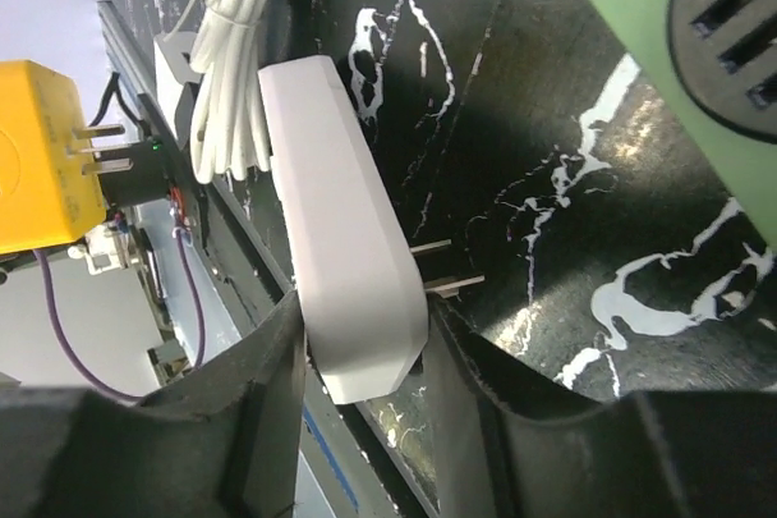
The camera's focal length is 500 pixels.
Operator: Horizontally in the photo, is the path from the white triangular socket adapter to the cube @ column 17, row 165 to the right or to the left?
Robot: Left.
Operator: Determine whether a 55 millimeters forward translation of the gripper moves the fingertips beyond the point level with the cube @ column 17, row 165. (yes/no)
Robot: Yes.
